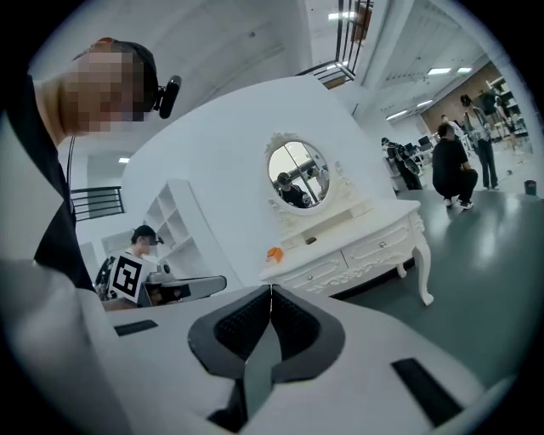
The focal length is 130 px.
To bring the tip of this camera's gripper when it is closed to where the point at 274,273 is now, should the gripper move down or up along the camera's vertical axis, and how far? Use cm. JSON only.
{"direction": "down", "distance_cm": 25.4}

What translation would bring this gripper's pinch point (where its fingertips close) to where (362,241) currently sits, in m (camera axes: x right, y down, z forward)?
(0.456, 0.056, 0.443)

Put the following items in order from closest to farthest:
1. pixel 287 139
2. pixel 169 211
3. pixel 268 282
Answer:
pixel 268 282
pixel 287 139
pixel 169 211

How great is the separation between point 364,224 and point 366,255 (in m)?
0.170

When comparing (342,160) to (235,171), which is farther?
(235,171)

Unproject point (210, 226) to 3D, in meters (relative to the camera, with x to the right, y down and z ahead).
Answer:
(-0.650, 0.073, 1.293)

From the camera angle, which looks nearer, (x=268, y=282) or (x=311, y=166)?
(x=268, y=282)

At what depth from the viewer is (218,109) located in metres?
1.084

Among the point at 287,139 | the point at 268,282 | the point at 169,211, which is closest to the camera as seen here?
the point at 268,282

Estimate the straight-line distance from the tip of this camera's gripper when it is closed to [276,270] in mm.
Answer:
644

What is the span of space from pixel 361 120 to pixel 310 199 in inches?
34.09

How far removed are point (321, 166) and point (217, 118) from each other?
1189 millimetres

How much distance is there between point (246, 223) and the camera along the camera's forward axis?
1.172m

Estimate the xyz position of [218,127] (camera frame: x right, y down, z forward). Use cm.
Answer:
(-54.4, -96.3, 110.8)

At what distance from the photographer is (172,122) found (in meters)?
1.289

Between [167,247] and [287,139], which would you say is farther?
[167,247]

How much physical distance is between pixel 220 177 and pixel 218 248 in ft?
2.398

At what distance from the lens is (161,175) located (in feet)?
4.699

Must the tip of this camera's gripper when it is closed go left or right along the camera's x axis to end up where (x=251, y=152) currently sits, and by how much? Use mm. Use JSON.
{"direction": "left", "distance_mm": 172}

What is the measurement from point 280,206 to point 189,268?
4.657ft

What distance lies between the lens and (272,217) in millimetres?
1094

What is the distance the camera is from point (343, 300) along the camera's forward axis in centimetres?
104.5

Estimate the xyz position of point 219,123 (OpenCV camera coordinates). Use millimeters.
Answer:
(-537, -1002, 1100)

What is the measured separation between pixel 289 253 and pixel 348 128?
43.31 inches

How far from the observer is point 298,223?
40.15 inches

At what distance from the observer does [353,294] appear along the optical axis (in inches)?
40.02

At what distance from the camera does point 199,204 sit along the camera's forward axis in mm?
1296
